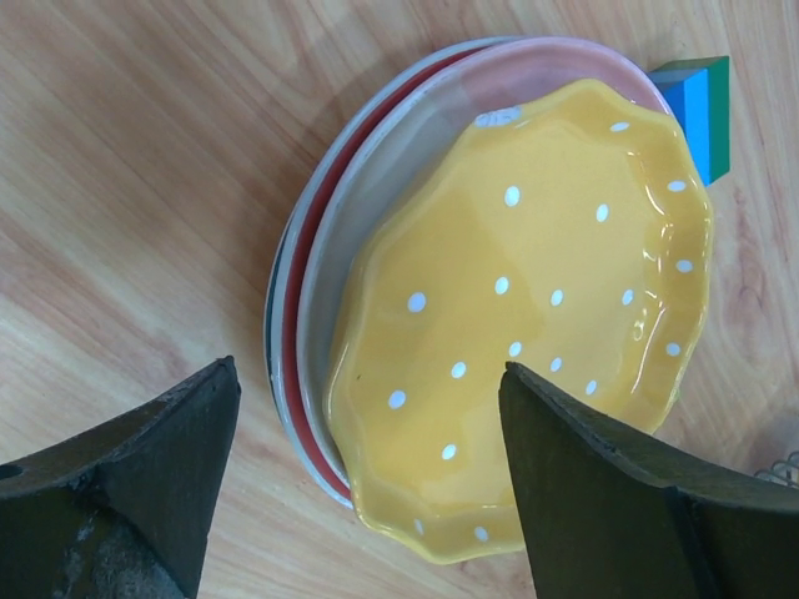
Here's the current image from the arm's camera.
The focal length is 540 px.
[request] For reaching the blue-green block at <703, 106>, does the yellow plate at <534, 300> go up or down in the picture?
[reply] up
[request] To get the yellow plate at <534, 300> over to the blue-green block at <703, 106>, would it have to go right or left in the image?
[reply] right
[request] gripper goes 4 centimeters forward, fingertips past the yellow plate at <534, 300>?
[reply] No
